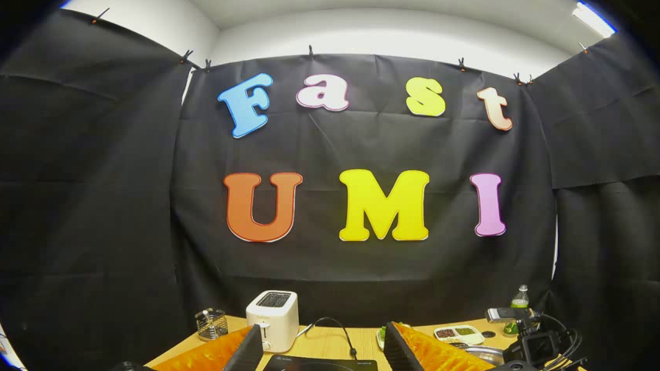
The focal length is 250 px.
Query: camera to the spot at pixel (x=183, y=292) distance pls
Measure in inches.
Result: Roughly 31.2 inches from the viewpoint.
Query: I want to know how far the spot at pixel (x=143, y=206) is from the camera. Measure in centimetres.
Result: Close to 71.6 centimetres.
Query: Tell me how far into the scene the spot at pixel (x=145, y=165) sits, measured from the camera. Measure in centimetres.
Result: The depth is 74.2 centimetres.
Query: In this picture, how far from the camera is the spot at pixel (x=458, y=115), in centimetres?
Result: 97.8 centimetres.
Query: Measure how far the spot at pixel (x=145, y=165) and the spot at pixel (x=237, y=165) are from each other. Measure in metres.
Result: roughly 0.379 metres
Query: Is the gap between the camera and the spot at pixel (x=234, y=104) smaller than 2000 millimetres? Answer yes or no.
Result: yes
